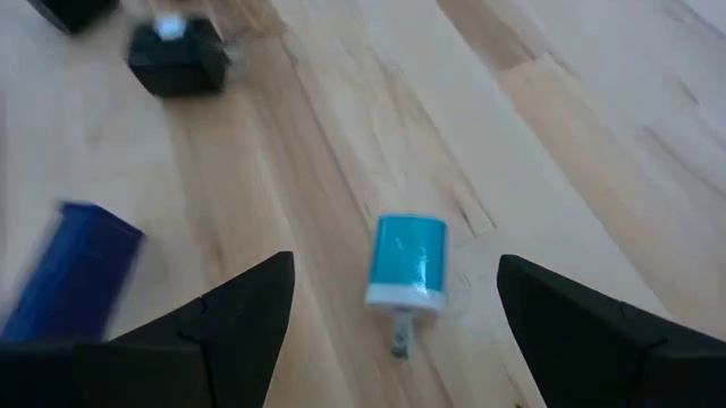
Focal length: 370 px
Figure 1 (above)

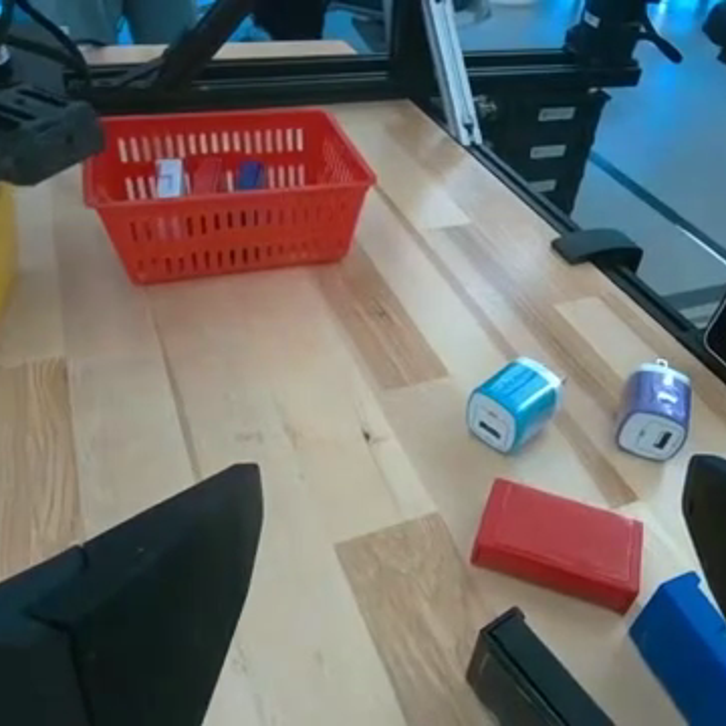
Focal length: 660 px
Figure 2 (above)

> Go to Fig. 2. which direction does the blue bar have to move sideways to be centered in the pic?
Left.
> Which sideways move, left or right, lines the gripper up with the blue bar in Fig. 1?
Left.
